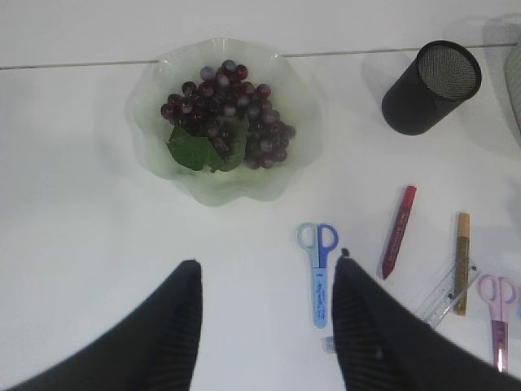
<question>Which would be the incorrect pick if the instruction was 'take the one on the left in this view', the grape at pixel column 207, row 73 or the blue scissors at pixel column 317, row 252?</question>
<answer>the blue scissors</answer>
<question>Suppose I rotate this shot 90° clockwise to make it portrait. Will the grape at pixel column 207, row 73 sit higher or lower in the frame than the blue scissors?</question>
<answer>higher</answer>
